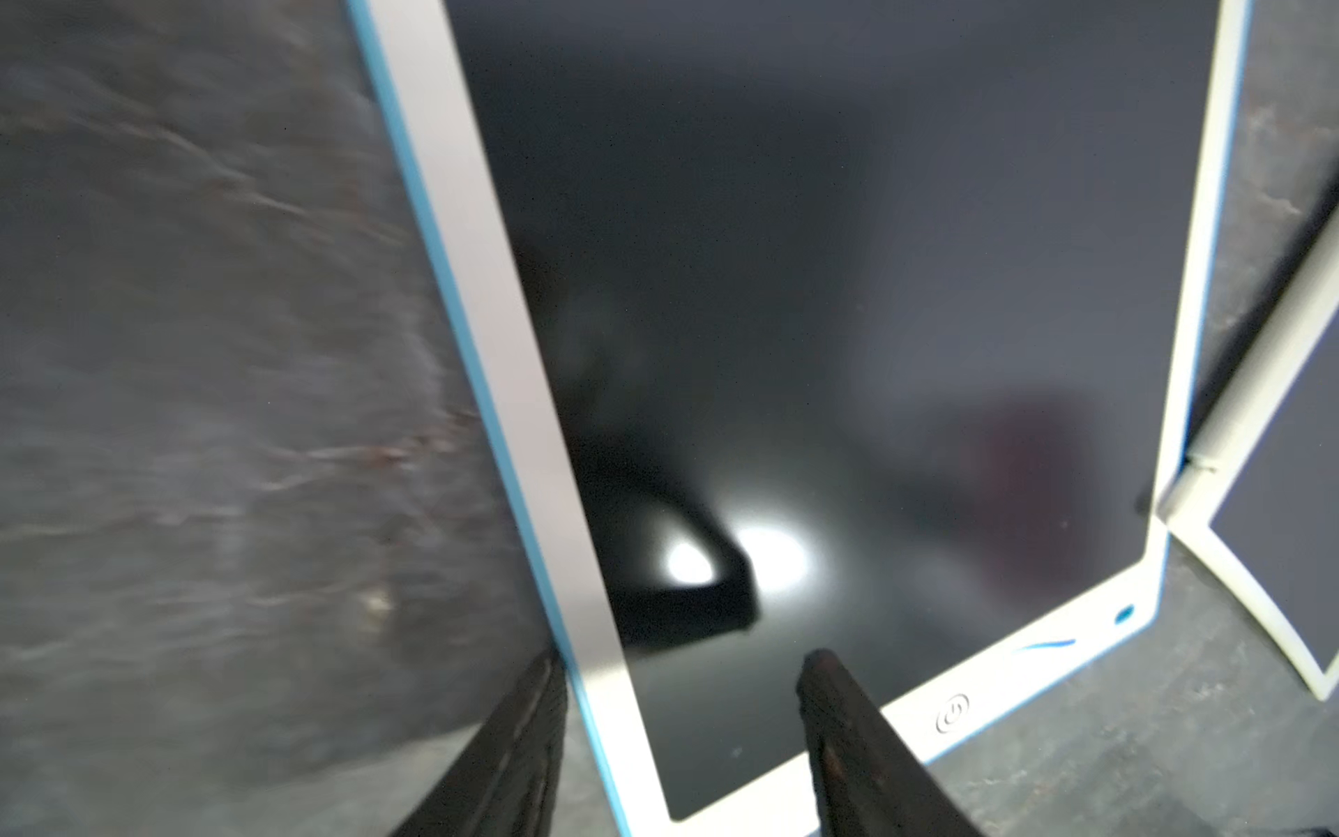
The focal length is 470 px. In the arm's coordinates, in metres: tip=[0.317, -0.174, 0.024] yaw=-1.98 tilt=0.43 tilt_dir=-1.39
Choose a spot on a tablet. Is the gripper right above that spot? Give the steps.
Tablet: at (825, 303)
Where the gripper would land: (661, 655)
Error right in the picture ~ 0.034 m
Error up in the picture ~ 0.069 m
Picture right, in the arm's axes = (cos(yaw), sin(yaw)) = (cos(-1.98), sin(-1.98)) = (-0.398, -0.917)
Picture up, in the arm's axes = (-sin(yaw), cos(yaw)) = (0.917, -0.398)
Move = error right * picture right + error up * picture up = 0.034 * (-0.398, -0.917) + 0.069 * (0.917, -0.398) = (0.050, -0.059) m
New position = tip + move = (0.317, -0.174) + (0.050, -0.059) = (0.367, -0.233) m
Length of the move = sqrt(0.050**2 + (-0.059)**2) = 0.077 m
Lined up (within 0.02 m)? 0.077 >= 0.02, so no
